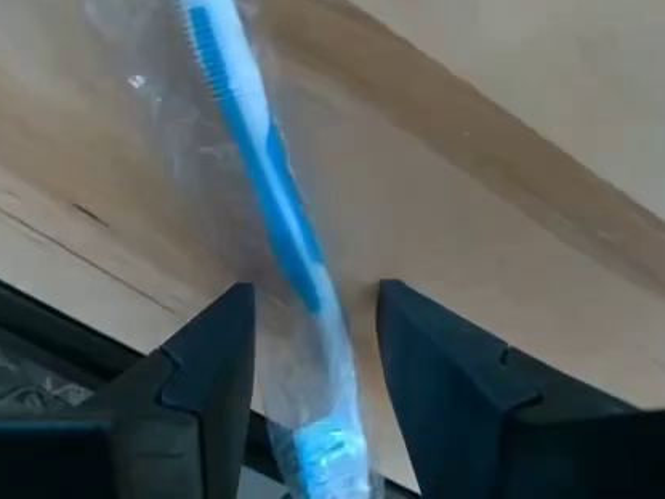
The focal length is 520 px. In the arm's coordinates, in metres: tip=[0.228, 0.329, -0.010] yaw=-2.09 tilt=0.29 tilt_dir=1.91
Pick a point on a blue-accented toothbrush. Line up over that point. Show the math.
Blue-accented toothbrush: pixel (330, 440)
Spot straight below the gripper: (324, 297)
Gap right in the image: about 0.005 m
Gap up in the image: about -0.026 m
Image right, in the arm's axes = (cos(yaw), sin(yaw)) = (cos(-2.09), sin(-2.09)) = (-0.496, -0.868)
Image up, in the arm's axes = (-sin(yaw), cos(yaw)) = (0.868, -0.496)
Move = gap right * image right + gap up * image up = 0.005 * (-0.496, -0.868) + (-0.026) * (0.868, -0.496) = (-0.025, 0.009) m
Target = tip + move = (0.228, 0.329) + (-0.025, 0.009) = (0.203, 0.338) m
Length of the move = sqrt((-0.025)^2 + 0.009^2) = 0.027 m
Lined up already (within 0.02 m)? 0.027 >= 0.02, so no
